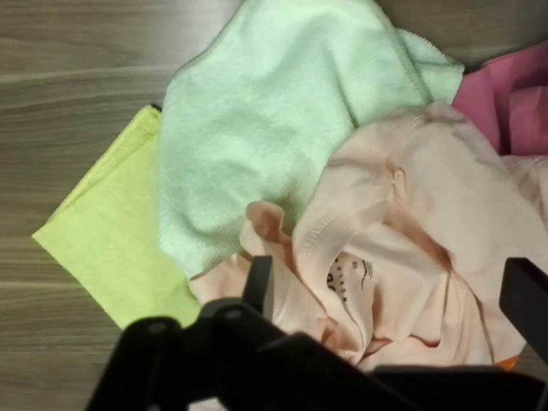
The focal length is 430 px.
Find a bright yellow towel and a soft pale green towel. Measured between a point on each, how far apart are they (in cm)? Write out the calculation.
Bright yellow towel: at (97, 235), depth ≈ 35.0 cm
Soft pale green towel: at (310, 68), depth ≈ 28.3 cm
Offset in the image plane ≈ 20.8 cm
Depth offset = 35.0 - 28.3 = 6.7 cm
Total distance = √(offset in the image plane² + depth offset²) = √(20.8² + 6.7²) = 21.9 cm
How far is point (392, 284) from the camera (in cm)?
28.4
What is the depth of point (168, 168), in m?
0.29
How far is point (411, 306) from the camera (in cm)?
27.9
